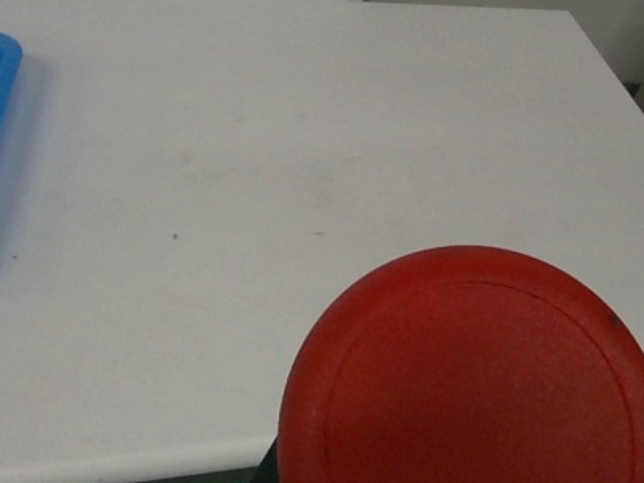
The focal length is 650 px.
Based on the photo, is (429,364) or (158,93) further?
(158,93)

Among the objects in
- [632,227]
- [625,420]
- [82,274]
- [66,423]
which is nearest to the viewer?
[625,420]

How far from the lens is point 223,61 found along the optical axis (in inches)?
23.75

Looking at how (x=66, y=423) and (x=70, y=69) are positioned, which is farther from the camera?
(x=70, y=69)

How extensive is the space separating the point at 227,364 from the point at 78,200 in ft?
0.554

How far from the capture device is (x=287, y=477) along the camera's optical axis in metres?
0.063

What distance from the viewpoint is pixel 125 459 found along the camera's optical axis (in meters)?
0.364

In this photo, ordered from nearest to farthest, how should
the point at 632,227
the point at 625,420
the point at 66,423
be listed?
the point at 625,420
the point at 66,423
the point at 632,227

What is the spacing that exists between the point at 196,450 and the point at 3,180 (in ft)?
0.803

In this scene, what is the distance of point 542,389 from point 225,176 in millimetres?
460

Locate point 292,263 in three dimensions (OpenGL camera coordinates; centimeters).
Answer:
(-1.9, -1.6, -45.9)

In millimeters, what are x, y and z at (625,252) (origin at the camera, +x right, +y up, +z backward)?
(244, -10, -499)

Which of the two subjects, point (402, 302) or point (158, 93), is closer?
point (402, 302)

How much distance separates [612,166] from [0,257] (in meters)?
0.492

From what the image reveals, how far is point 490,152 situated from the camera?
56.2 centimetres

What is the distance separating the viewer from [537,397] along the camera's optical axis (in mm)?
61

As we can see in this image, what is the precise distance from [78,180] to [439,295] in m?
0.459

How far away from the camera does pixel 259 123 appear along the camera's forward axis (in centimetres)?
55.1

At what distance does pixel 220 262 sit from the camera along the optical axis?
1.487ft

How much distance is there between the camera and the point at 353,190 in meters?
0.513

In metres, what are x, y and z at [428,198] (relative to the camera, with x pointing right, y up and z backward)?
(0.085, 0.034, -0.515)

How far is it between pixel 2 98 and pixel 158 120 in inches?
4.32

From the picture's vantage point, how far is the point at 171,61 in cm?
59.3
